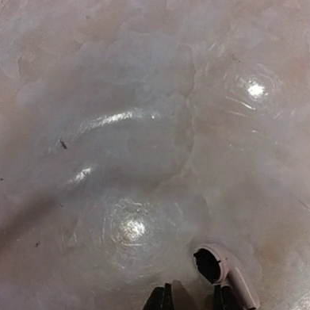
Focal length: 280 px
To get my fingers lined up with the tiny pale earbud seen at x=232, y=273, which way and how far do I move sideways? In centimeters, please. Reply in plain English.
Measured left/right from the fingertips, the tiny pale earbud seen at x=232, y=273 sits 1.5 centimetres to the right.
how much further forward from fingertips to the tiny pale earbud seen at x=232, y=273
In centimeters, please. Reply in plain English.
In the gripper's forward direction, the gap from the tips to the tiny pale earbud seen at x=232, y=273 measures 0.8 centimetres.
